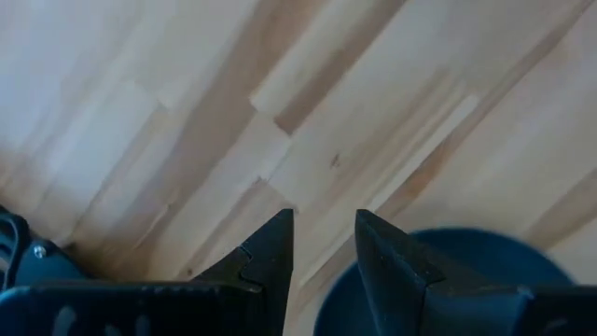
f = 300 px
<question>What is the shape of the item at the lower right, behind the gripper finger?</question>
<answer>Round, with a curved edge</answer>
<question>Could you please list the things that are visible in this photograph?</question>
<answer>The photograph shows a wooden surface, a dark blue dish-like object, two black gripper fingers, and part of a dark object at the left edge.</answer>
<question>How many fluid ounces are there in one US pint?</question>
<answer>There are 16 US fluid ounces in one US pint.</answer>
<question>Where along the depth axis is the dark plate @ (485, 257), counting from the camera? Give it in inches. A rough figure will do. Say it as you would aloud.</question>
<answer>Nine inches.</answer>
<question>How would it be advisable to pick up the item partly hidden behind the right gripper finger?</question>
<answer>It should be grasped gently by its rim and kept level while being lifted.</answer>
